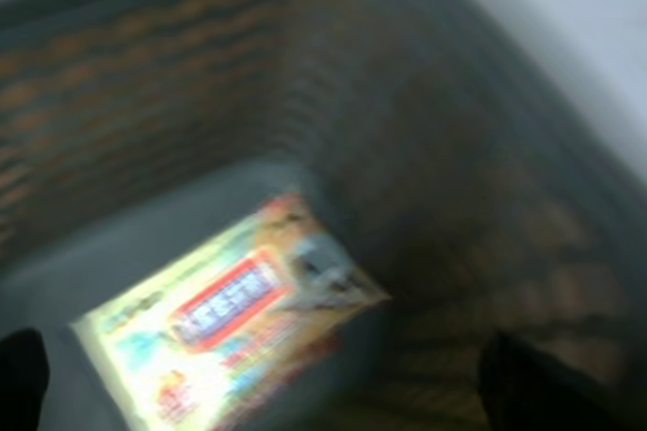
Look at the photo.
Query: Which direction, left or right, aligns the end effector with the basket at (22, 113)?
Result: Relative to the gripper, the basket at (22, 113) is on the left.
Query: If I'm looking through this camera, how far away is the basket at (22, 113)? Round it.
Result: Relative to the camera, the basket at (22, 113) sits at a depth of 24 centimetres.
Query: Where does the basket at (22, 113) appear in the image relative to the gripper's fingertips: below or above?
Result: The basket at (22, 113) appears above the gripper's fingertips in the image.
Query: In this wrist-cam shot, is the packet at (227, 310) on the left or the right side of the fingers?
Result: From the hand's current position, the packet at (227, 310) is to the left.
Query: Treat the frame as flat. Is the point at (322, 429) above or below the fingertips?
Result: The point at (322, 429) appears below the fingertips in the frame.
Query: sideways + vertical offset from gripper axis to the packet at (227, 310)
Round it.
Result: The in-plane displacement from the gripper axis to the packet at (227, 310) amounts to 2 centimetres to the left and 17 centimetres down.
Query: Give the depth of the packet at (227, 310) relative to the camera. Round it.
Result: In this image, the depth of the packet at (227, 310) is roughly 36 centimetres.
